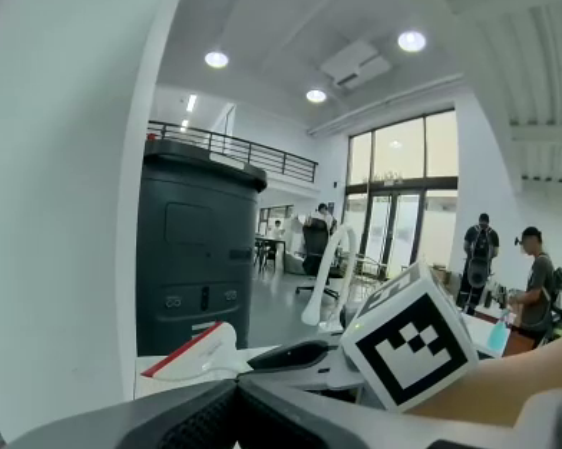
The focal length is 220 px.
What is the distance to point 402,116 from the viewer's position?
5336mm

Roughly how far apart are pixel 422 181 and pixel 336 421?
5.943 meters

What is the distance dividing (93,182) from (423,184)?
591.6 cm

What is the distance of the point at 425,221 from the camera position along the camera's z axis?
15.561ft

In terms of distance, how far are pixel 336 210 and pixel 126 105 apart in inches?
268.56

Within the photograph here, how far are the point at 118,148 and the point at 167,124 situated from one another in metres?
6.066

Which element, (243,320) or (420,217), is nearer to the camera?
(243,320)

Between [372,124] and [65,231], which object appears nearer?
[65,231]

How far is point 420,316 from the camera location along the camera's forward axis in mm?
112

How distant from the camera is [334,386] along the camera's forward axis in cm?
13.3

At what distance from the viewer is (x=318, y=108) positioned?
626.5 cm

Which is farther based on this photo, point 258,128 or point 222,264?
point 258,128

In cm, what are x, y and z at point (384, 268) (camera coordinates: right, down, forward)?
(254.0, 97.9, 512.1)

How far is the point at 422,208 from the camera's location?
4.841 m

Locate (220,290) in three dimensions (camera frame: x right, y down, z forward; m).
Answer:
(-0.214, 0.233, 0.722)

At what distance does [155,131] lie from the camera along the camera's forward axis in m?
4.846

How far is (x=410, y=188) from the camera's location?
5.135 meters

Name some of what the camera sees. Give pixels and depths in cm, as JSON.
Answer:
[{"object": "squeegee", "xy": [192, 356], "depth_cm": 17.3}]
